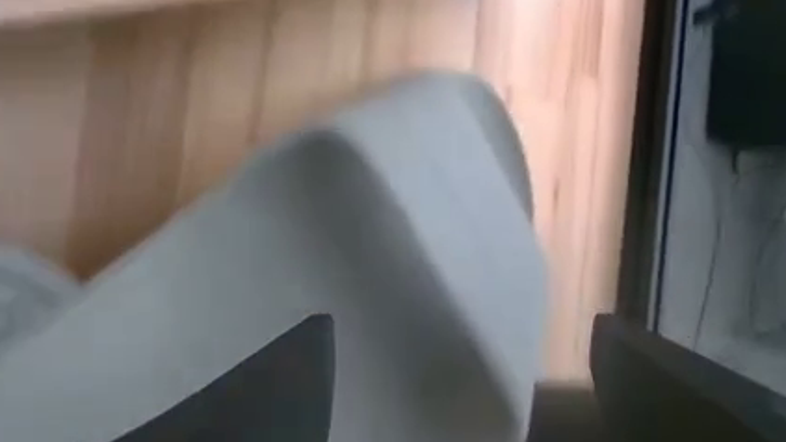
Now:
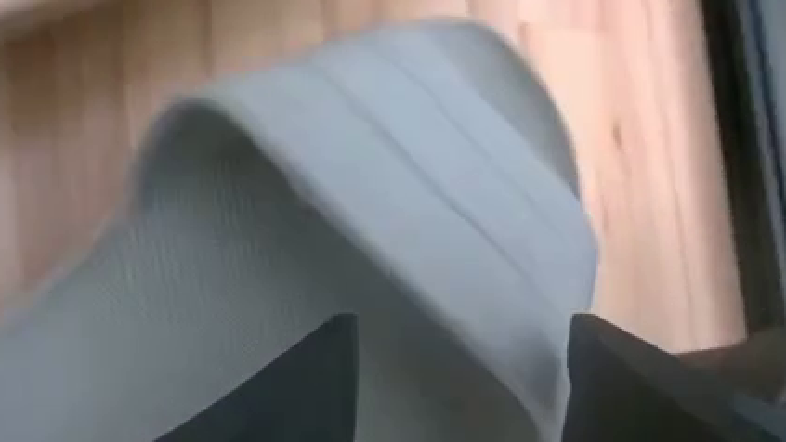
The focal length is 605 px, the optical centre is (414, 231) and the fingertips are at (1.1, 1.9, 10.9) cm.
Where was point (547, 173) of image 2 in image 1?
[523, 215]
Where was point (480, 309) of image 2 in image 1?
[492, 310]
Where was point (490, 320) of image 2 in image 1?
[497, 321]
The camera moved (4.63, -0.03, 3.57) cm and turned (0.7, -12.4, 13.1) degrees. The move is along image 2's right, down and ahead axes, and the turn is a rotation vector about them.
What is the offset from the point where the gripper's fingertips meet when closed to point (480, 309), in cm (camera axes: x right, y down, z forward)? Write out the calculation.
Same point in image 1: (492, 310)
Lens distortion: small
With the camera's turn undone = (492, 310) rotated by (-0.7, 12.4, -13.1) degrees = (648, 286)
Disparity in x = 648 - 480 = 168 px
Pixels from centre = 648 - 414 = 234 px
Depth = (focal length × move right - pixels from centre × move ahead) / disparity = (605 × 4.63 - 234 × 3.57) / 168 = (2801.15 - 835.38) / 168 = 1965.77 / 168 = 11.7 cm
Right of the camera = (x - centre x) × depth / focal length = (480 - 414) × 11.7 / 605 = 1.3 cm
Down from the camera = (y - centre y) × depth / focal length = (309 - 231) × 11.7 / 605 = 1.5 cm
From the fingertips = (right, down, depth) - fingertips = (1.3, 1.5, 11.7) - (1.1, 1.9, 10.9) = (0.2, -0.4, 0.8) cm
Between the fingers? maybe
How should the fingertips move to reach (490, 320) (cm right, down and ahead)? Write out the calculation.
Same point in image 1: (497, 321)
Lens distortion: small
With the camera's turn undone = (497, 321) rotated by (-0.7, 12.4, -13.1) degrees = (657, 296)
Disparity in x = 657 - 490 = 167 px
Pixels from centre = 657 - 414 = 243 px
Depth = (focal length × move right - pixels from centre × move ahead) / disparity = (605 × 4.63 - 243 × 3.57) / 167 = (2801.15 - 867.51) / 167 = 1933.64 / 167 = 11.6 cm
Right of the camera = (x - centre x) × depth / focal length = (490 - 414) × 11.6 / 605 = 1.5 cm
Down from the camera = (y - centre y) × depth / focal length = (320 - 231) × 11.6 / 605 = 1.7 cm
From the fingertips = (right, down, depth) - fingertips = (1.5, 1.7, 11.6) - (1.1, 1.9, 10.9) = (0.4, -0.2, 0.7) cm
Between the fingers? maybe
